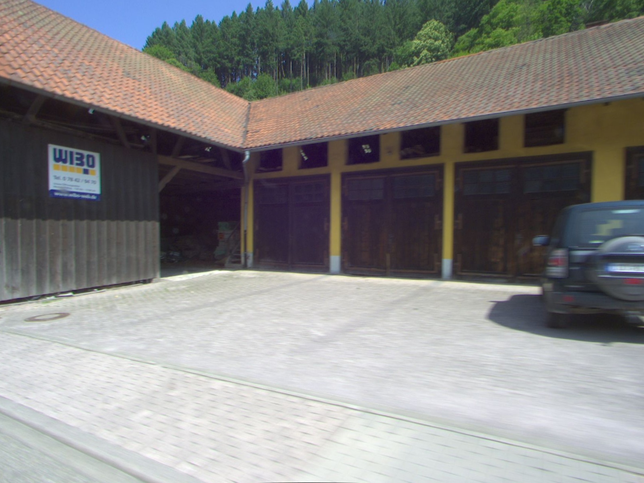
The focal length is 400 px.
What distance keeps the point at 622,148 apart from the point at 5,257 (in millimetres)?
15106

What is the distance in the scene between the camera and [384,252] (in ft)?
43.8

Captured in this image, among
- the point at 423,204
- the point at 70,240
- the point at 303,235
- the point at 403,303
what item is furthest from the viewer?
the point at 303,235

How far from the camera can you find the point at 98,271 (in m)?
10.7

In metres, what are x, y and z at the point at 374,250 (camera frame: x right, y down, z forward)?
(1.78, 0.32, 13.57)

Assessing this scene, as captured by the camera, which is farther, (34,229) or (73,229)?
(73,229)

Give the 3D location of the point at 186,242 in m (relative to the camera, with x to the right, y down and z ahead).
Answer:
(-7.48, 0.04, 21.57)

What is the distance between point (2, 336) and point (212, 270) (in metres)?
10.1

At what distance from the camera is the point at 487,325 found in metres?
6.58

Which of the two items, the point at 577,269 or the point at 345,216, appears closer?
the point at 577,269

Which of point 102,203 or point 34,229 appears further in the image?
point 102,203

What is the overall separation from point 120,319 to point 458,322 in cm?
628

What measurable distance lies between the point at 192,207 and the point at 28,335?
1860 centimetres

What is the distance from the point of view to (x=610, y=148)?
10426mm

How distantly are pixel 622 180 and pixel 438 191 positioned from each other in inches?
177

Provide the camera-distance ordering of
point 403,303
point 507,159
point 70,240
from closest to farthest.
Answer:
1. point 403,303
2. point 70,240
3. point 507,159

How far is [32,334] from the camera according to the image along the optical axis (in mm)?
6348

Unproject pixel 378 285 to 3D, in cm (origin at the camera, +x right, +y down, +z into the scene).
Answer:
(163, 122, 1138)

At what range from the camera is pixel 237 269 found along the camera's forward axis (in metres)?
16.5

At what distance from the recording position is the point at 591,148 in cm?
1061

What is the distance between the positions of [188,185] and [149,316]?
11221mm

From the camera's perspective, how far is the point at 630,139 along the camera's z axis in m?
10.2

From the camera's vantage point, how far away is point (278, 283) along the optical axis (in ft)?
40.1
